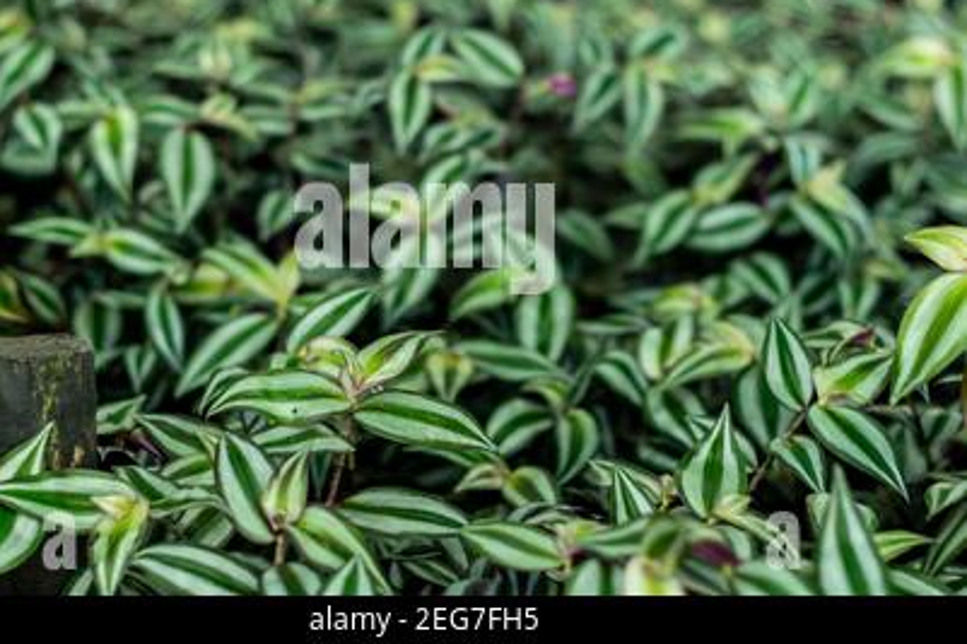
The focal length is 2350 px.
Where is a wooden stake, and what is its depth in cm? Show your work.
Position in the image: (22, 413)
Edge pixels: (27, 336), (32, 594)
Span in the image = sqrt((32 - 27)**2 + (594 - 336)**2) = 258 px
Actual span ~ 9.4 cm
Distance = focal length * actual span / span in the image = 2350 * 9.4 / 258 = 85.6 cm
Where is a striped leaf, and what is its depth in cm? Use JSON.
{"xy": [59, 495], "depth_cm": 81.6}
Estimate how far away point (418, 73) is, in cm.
115.4
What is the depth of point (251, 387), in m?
0.85
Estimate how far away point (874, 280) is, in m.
1.13
